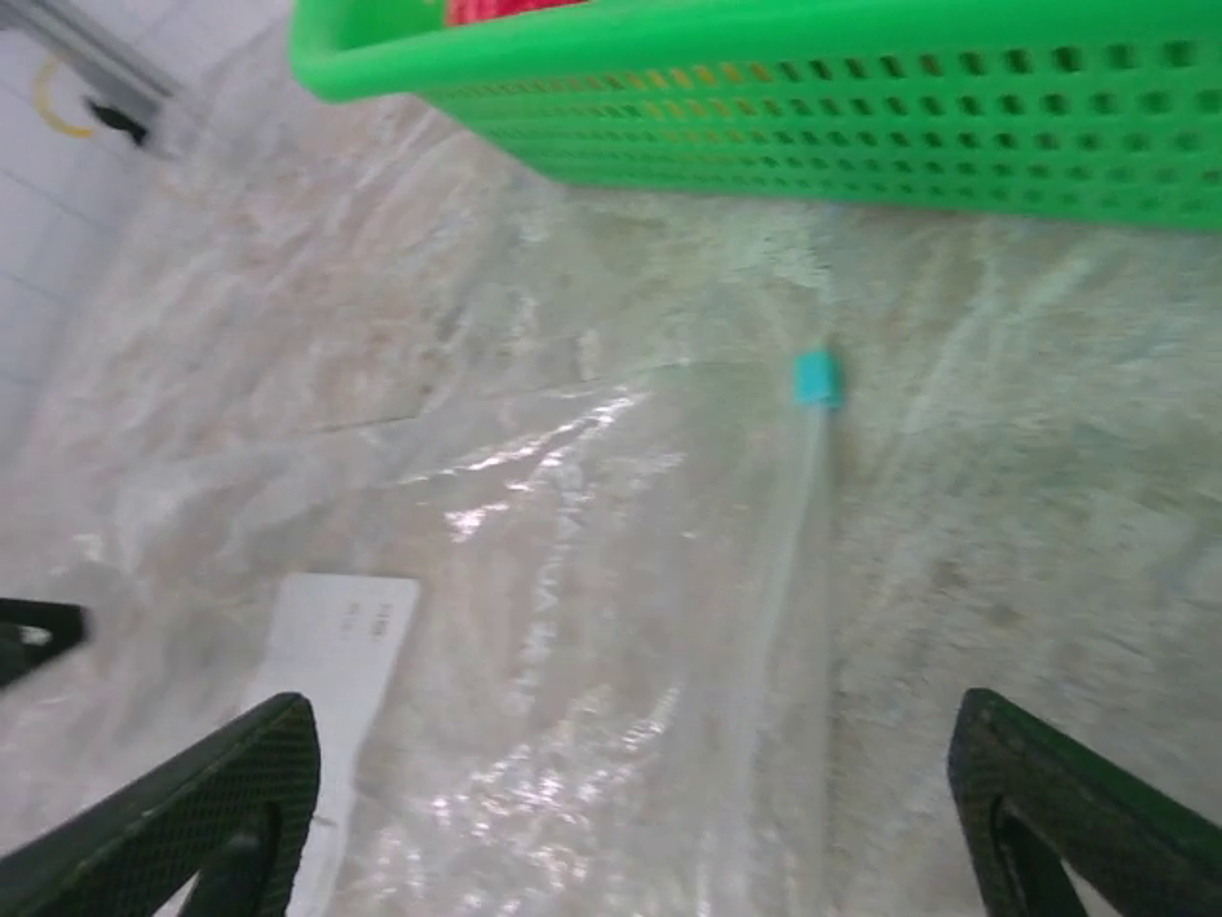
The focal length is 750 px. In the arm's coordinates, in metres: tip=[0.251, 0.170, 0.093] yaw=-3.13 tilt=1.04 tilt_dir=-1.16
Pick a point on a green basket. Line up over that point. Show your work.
Green basket: at (1020, 106)
Going straight down, the gripper lands at: (855, 772)
Gap right in the image ≈ 0.063 m
Gap up in the image ≈ 0.107 m
Image right, in the arm's axes = (cos(yaw), sin(yaw)) = (cos(-3.13), sin(-3.13)) = (-1.000, -0.012)
Image up, in the arm's axes = (-sin(yaw), cos(yaw)) = (0.012, -1.000)
Move = gap right × image right + gap up × image up = 0.063 × (-1.000, -0.012) + 0.107 × (0.012, -1.000) = (-0.062, -0.108) m
Target = tip + move = (0.251, 0.170) + (-0.062, -0.108) = (0.189, 0.062) m
Distance to move = √((-0.062)² + (-0.108)²) = 0.125 m
Lined up to begin with (within 0.02 m)? 0.125 ≥ 0.02, so no
